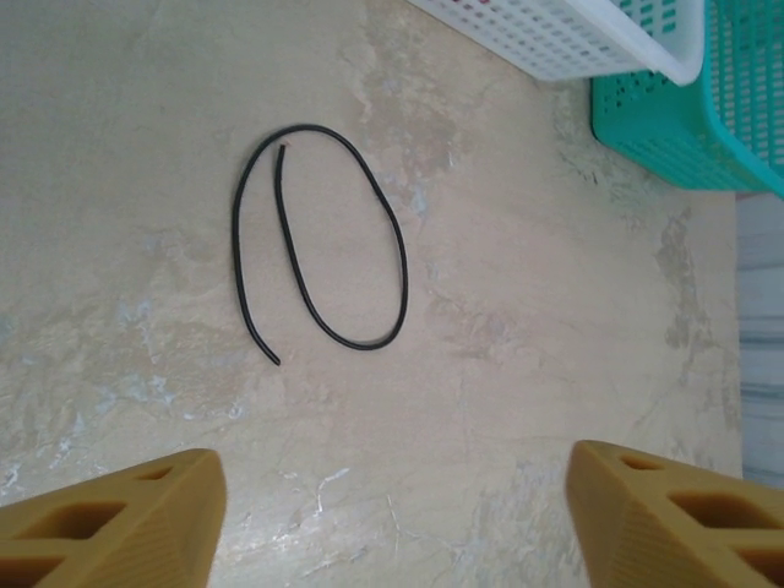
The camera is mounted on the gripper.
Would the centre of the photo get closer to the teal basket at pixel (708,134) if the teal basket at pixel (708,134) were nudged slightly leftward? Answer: yes
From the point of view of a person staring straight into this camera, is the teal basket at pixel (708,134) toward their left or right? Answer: left
